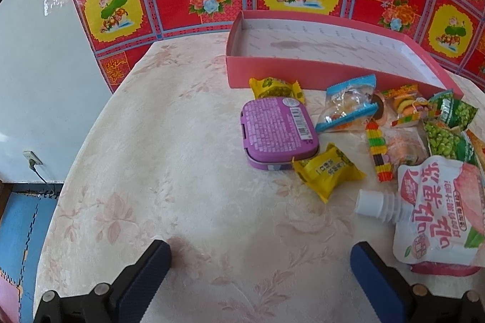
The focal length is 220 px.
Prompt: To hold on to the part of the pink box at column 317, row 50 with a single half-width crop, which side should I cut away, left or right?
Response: Left

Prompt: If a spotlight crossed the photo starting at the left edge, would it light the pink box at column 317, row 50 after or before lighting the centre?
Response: After

